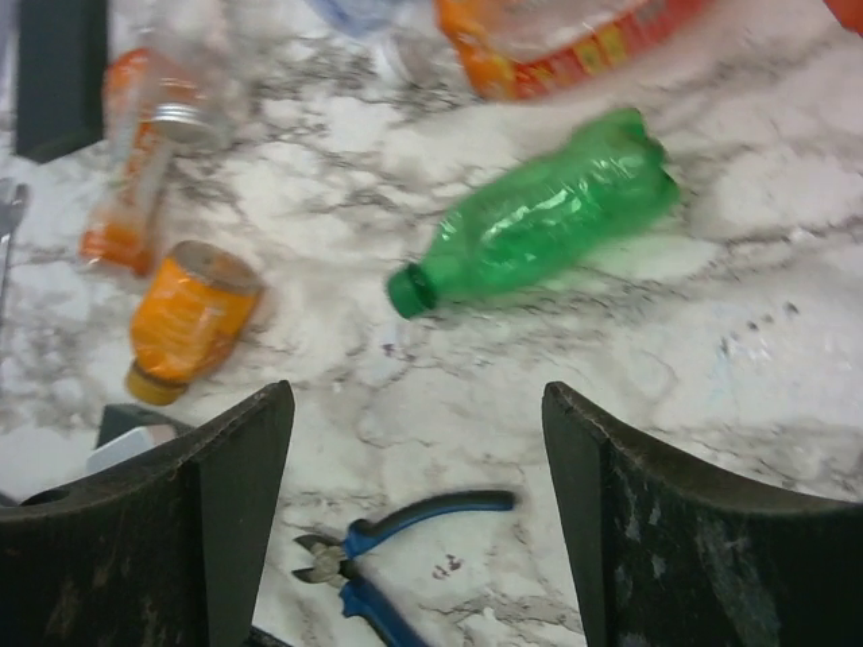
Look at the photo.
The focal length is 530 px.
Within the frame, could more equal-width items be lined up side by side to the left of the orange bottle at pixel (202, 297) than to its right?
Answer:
no
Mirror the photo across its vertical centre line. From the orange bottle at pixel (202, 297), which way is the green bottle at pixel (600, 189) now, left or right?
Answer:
left
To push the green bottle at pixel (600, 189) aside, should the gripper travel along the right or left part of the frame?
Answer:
right
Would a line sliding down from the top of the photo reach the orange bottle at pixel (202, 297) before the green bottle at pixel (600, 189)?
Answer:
no
